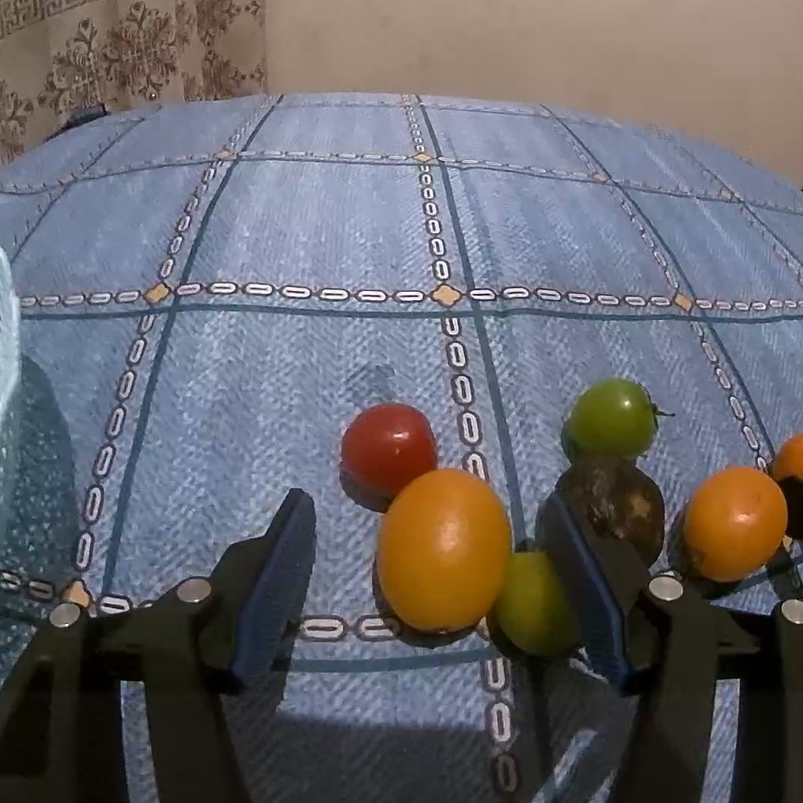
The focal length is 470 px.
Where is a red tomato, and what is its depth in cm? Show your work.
Location: (386, 443)
Edge pixels: (348, 475), (427, 420)
Size in the image = sqrt((427 - 348)^2 + (475 - 420)^2) = 96 px
Real size ≈ 2.8 cm
Distance = focal length * real size / size in the image = 470 * 2.8 / 96 = 13.7 cm
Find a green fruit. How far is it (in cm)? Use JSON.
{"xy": [535, 615], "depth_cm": 10.3}
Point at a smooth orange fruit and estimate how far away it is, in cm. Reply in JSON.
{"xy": [446, 532], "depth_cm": 10.5}
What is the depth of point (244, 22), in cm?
69.0
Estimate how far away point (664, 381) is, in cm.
18.3
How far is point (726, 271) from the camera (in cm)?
24.0
